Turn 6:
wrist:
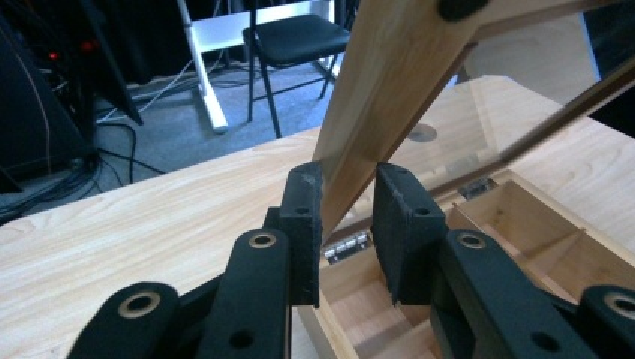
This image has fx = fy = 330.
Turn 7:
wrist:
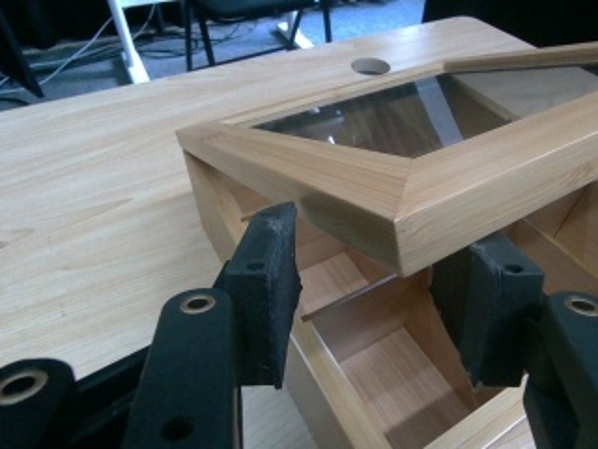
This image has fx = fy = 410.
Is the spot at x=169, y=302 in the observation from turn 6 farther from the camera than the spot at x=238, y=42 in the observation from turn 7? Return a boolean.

false

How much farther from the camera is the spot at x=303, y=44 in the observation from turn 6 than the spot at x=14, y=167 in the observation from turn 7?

79.2 cm

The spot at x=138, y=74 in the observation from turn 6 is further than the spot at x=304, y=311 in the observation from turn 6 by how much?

158.3 cm

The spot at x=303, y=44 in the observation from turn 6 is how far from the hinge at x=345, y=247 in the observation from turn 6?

106.6 cm

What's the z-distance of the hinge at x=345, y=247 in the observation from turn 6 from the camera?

25.1 cm

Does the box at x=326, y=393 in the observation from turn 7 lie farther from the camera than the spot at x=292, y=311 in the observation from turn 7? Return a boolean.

true

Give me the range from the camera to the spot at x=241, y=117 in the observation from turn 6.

163.1 cm

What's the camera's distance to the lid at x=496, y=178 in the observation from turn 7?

8.7 cm

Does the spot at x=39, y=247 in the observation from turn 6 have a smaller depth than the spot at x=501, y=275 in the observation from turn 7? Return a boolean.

false

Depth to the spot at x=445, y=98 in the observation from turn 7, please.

28.8 cm

